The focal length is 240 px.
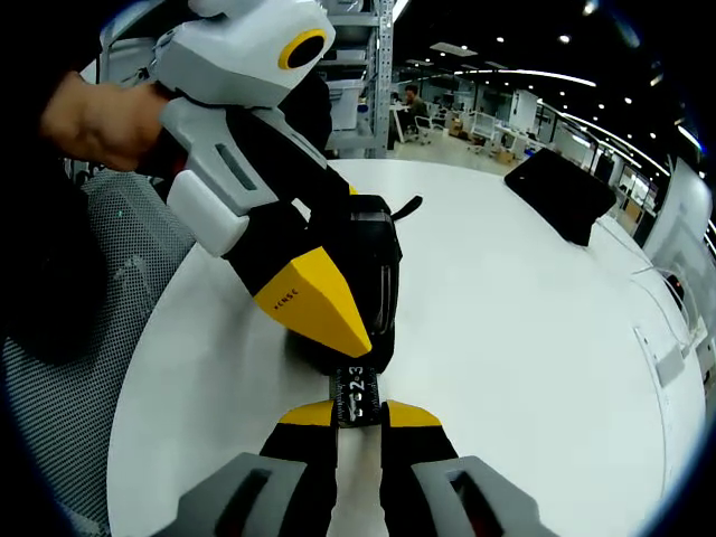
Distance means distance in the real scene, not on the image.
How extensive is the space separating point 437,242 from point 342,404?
7.63 inches

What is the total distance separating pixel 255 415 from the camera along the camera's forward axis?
119 mm

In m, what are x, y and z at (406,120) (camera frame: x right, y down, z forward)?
(0.780, -2.788, 3.273)

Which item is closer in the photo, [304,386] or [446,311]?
[304,386]

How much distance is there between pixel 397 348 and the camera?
0.156 m

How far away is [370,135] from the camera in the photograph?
0.861 metres

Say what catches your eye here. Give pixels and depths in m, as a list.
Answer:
- single blade [356, 394]: 0.111 m

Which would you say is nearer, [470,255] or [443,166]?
[470,255]

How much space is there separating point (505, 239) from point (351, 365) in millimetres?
249

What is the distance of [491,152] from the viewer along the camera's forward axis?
10.960 feet

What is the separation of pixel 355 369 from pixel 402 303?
7.5cm

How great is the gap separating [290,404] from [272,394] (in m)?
0.014

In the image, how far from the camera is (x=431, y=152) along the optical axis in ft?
9.932

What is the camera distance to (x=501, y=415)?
0.386 feet

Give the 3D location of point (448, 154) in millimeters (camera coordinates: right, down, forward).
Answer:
(1305, -1936, 2994)

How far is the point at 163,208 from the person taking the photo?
0.685 feet

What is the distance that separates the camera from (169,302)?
0.578 ft

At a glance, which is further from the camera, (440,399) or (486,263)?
(486,263)
